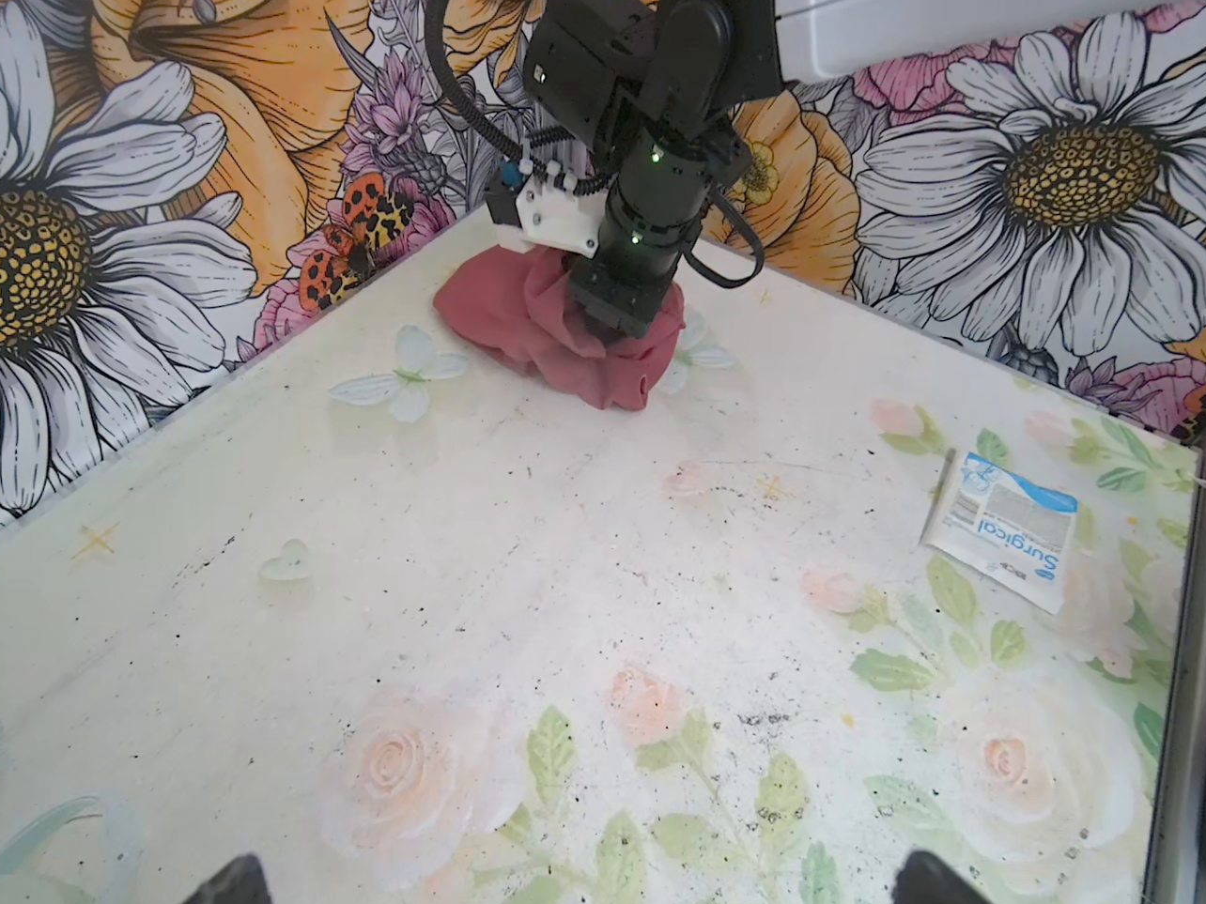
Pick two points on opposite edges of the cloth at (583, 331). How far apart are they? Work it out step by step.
Physical size ≈ 21.9 cm
Edges: (440, 290), (670, 356)
Apparent size = √((670 - 440)² + (356 - 290)²) = 239 px
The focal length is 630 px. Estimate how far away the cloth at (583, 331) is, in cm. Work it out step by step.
Distance from the camera = focal length × physical size / apparent size = 630 × 21.9 / 239 = 57.7 cm
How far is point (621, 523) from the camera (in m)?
0.470
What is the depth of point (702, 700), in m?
0.397
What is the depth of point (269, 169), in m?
0.509
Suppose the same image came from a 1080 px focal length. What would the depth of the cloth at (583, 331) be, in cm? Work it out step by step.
Distance from the camera = focal length × physical size / apparent size = 1080 × 21.9 / 239 = 99.0 cm
